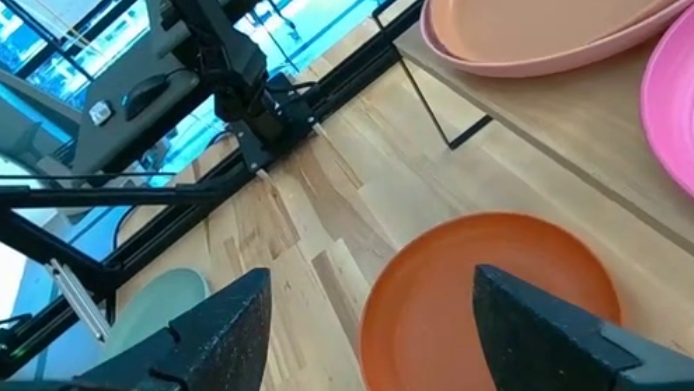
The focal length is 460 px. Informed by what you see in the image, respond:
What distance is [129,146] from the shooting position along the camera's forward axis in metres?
0.927

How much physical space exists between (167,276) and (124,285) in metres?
0.132

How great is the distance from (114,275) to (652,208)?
70.8 centimetres

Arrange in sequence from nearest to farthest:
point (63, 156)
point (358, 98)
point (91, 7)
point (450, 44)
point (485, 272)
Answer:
1. point (485, 272)
2. point (450, 44)
3. point (358, 98)
4. point (63, 156)
5. point (91, 7)

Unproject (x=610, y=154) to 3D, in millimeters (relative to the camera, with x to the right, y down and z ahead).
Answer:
(133, -20, 235)

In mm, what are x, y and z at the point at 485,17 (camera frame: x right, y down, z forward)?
(106, -136, 353)

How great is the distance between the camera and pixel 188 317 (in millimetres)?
75

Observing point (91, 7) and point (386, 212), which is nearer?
point (386, 212)

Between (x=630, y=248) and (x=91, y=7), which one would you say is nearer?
(x=630, y=248)

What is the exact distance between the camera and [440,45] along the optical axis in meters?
0.348

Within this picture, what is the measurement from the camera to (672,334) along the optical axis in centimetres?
30.1

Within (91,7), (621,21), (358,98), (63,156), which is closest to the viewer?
(621,21)

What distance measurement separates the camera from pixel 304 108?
0.675 m

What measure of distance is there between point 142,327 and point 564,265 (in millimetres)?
524

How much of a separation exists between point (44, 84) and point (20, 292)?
4.558 feet

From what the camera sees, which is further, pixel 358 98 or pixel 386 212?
pixel 358 98

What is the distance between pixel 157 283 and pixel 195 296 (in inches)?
3.47

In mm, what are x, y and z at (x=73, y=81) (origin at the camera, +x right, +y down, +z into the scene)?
(-1846, -765, 2987)

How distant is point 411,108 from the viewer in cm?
58.9

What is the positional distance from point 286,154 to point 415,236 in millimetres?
285

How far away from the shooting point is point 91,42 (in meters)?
2.782

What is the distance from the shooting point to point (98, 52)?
283.0cm

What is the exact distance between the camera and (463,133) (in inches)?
20.15
